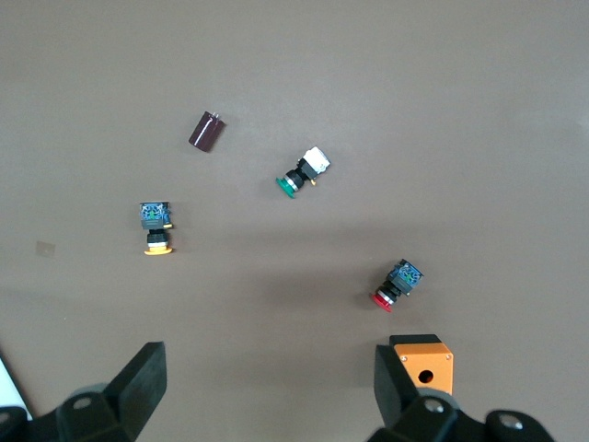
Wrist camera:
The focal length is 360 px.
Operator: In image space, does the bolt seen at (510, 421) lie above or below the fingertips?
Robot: below
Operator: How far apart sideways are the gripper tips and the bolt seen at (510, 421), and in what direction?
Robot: right 68 millimeters
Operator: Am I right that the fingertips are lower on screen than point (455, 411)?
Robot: no
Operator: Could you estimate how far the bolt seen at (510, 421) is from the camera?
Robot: approximately 95 millimeters
